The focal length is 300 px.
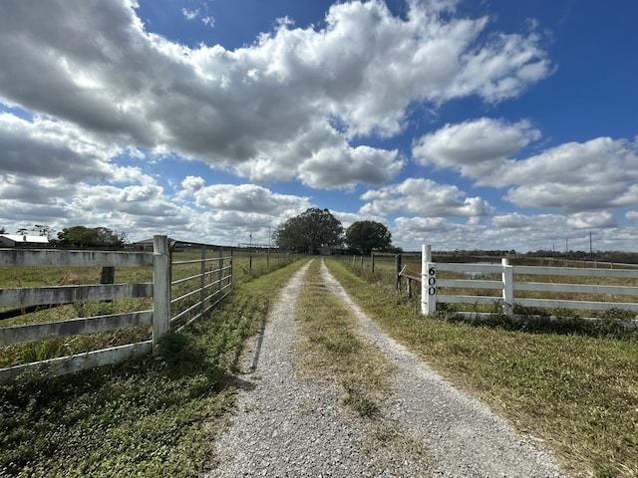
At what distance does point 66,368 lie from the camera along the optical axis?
127 inches

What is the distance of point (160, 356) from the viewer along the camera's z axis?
12.8 feet

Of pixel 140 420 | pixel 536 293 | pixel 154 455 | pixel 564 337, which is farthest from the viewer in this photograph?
pixel 536 293

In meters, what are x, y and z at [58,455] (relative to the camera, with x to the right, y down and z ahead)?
(-1.95, 1.62, 2.25)

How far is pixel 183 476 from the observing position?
2.06 meters

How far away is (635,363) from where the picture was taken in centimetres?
404

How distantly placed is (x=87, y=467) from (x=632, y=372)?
19.0 ft

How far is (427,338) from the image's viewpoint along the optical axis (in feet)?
17.3

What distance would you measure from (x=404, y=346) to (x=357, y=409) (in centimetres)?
231

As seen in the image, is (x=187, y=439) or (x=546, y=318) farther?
(x=546, y=318)

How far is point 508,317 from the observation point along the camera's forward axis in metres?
6.16

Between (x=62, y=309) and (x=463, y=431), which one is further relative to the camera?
(x=62, y=309)

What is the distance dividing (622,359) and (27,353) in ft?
24.5

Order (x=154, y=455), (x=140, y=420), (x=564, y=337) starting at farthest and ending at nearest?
(x=564, y=337) > (x=140, y=420) > (x=154, y=455)

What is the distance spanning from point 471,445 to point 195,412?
95.8 inches

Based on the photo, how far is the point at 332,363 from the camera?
4164 mm

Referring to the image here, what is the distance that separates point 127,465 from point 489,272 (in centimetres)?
670

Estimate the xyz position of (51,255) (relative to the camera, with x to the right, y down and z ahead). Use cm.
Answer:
(-291, 18, 327)

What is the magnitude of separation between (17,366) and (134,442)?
64.3 inches

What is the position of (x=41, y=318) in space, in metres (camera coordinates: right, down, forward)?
(-4.88, 1.39, 5.28)

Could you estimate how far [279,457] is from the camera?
231 cm

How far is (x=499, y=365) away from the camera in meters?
4.00

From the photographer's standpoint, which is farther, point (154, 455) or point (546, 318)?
point (546, 318)
